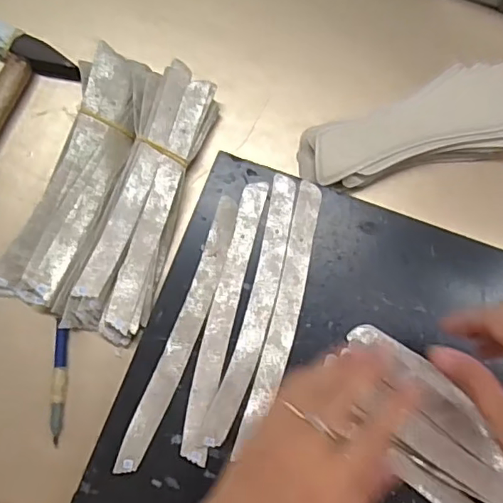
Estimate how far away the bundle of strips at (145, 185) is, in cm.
42.4
